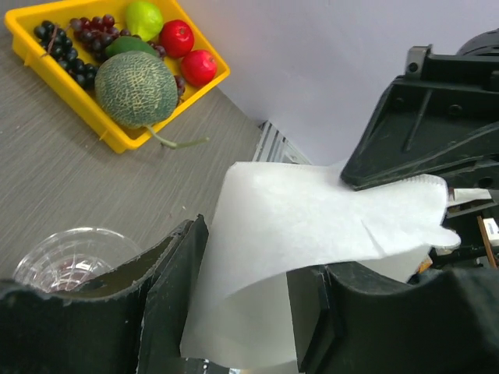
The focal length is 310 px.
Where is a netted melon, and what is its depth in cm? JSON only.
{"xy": [136, 86], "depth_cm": 42.5}
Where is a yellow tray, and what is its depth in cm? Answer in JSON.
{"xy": [21, 19], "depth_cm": 43.1}
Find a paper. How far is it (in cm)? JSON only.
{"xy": [286, 217], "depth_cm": 12.7}
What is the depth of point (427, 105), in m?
0.178
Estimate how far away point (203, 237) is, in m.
0.147
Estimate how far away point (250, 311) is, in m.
0.145
